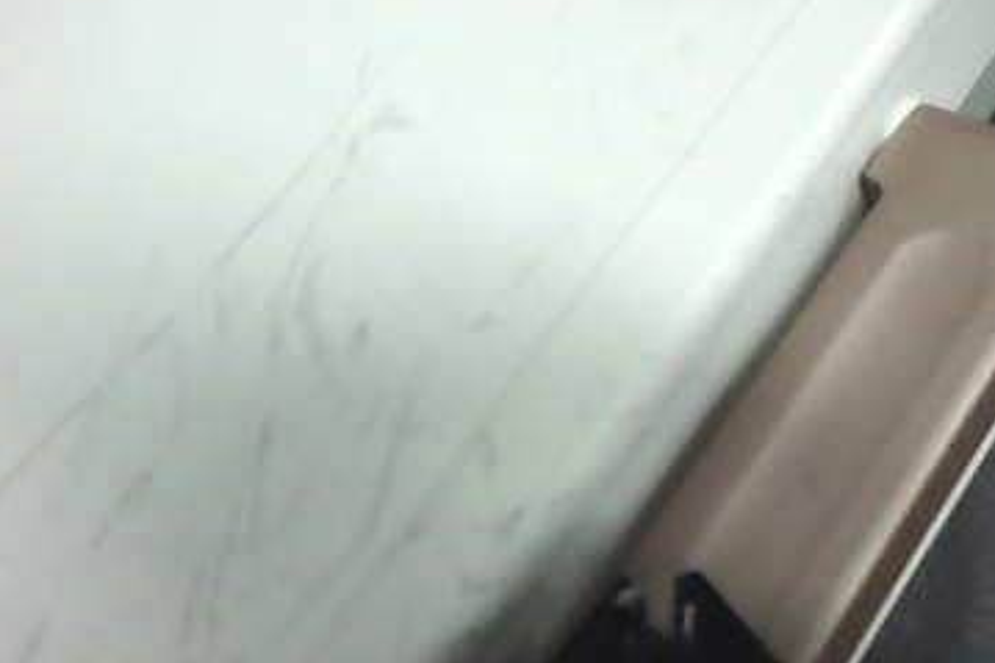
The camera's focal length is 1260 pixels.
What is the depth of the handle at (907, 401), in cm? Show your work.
True span ≈ 2.5 cm
Opposite edges: (788, 329), (982, 447)
Apparent span = √((982 - 788)² + (447 - 329)²) = 227 px
Distance from the camera = focal length × true span / apparent span = 1260 × 2.5 / 227 = 13.9 cm
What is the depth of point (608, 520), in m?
0.132
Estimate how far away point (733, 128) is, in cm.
14.4
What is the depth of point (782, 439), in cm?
13.7
